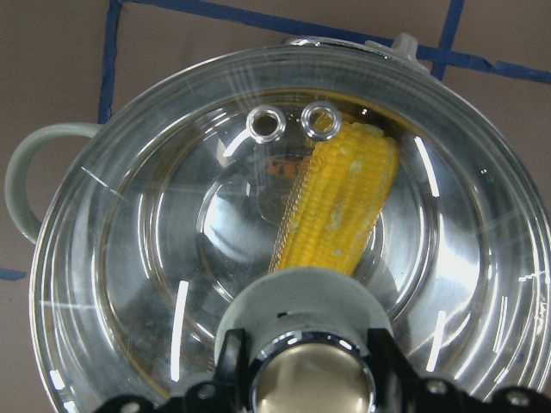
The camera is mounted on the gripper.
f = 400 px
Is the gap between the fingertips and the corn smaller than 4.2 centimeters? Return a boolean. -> False
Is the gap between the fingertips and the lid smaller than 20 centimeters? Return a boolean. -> True
